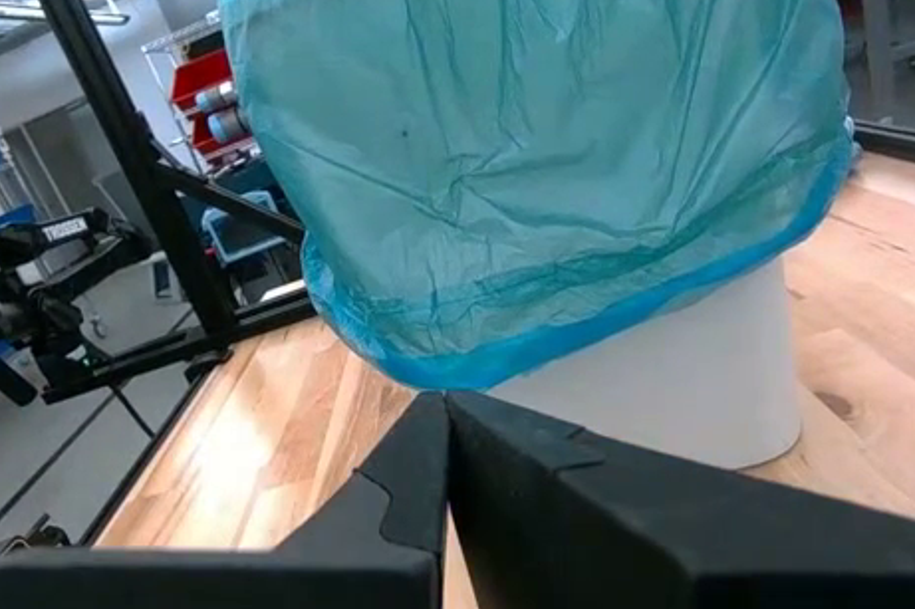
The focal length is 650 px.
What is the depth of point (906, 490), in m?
0.274
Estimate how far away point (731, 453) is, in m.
0.312
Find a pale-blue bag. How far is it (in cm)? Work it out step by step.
Position in the image: (548, 112)
Edges: (270, 165), (848, 165)
Size in pixels = 848 - 270 = 578 px
Physical size ≈ 23.9 cm
Depth = focal length · physical size / size in pixels = 650 · 23.9 / 578 = 26.9 cm
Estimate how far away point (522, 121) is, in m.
0.247
